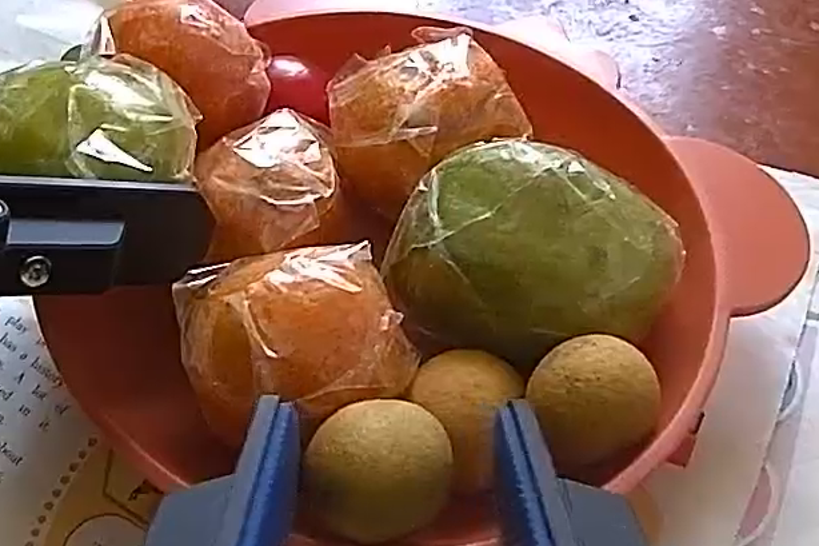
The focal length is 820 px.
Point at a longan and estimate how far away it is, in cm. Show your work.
Position in the image: (379, 473)
Opposite edges: (378, 399), (378, 545)
Apparent size = 545 - 399 = 146 px
True size ≈ 2.3 cm
Depth = focal length · true size / apparent size = 820 · 2.3 / 146 = 12.9 cm
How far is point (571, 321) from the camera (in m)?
0.143
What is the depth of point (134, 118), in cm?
14.1
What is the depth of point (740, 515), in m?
0.143
